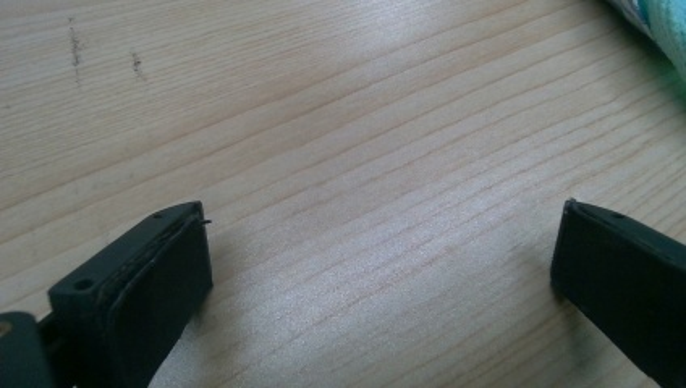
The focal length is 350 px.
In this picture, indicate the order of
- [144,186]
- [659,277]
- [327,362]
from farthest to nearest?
[144,186]
[327,362]
[659,277]

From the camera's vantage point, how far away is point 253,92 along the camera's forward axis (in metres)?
0.126

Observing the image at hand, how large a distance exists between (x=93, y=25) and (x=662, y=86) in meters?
0.220

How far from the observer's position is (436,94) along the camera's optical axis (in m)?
0.124

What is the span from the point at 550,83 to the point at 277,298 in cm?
11.9

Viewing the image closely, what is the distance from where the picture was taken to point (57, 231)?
0.103m

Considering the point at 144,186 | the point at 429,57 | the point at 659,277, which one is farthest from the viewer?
the point at 429,57

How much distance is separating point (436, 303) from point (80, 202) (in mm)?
110

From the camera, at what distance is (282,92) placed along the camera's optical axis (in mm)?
126

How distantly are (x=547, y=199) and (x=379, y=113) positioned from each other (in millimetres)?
59

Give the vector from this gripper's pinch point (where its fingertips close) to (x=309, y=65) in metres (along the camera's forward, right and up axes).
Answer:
(0.018, -0.022, 0.056)

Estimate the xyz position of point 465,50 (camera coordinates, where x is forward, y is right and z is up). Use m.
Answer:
(0.134, 0.047, 0.055)

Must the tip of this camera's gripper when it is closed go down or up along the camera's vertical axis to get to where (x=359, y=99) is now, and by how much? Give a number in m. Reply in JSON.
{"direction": "up", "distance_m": 0.041}

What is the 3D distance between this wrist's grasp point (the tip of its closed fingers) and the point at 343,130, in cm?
3.1

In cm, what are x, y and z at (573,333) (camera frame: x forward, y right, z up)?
(8.9, 5.9, -3.6)

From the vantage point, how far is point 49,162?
0.375ft

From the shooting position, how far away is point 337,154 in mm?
114

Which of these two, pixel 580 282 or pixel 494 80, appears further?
pixel 494 80

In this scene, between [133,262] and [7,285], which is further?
[7,285]

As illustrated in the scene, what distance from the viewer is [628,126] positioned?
0.384 feet

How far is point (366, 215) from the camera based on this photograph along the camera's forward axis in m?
0.104

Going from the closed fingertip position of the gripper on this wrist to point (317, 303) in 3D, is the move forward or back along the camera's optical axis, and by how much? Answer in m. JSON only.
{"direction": "back", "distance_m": 0.020}

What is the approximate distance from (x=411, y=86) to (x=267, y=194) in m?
0.064

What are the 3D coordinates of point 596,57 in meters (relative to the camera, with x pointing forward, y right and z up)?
(0.131, 0.095, 0.052)

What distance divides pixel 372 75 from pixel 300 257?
7.2 centimetres

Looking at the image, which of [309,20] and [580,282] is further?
[309,20]

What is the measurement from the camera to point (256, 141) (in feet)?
0.382
